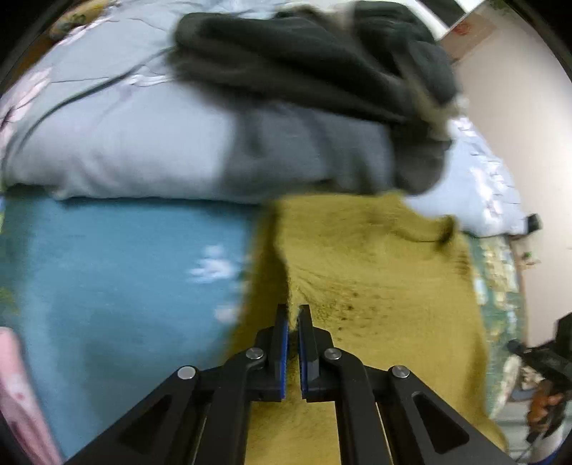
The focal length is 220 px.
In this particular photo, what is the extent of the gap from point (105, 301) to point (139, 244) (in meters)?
0.057

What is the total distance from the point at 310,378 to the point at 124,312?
0.148 meters

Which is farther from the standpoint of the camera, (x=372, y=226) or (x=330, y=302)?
(x=372, y=226)

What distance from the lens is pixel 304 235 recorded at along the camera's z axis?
17.0 cm

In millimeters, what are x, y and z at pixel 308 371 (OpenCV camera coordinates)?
(7, 43, 69)

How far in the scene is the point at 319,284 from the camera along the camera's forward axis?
15.7cm

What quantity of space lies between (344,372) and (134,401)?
0.161 m

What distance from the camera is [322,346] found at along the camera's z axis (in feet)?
0.289

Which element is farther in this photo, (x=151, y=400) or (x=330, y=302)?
(x=330, y=302)

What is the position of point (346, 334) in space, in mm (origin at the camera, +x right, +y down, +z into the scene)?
(41, 62, 148)

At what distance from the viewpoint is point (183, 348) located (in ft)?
0.454

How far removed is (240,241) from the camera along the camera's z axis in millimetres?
183

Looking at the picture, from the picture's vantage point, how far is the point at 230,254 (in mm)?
177

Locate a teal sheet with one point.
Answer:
[125,268]

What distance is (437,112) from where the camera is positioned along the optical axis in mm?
172

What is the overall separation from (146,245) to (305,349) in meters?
0.150

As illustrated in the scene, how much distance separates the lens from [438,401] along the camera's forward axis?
0.046 m
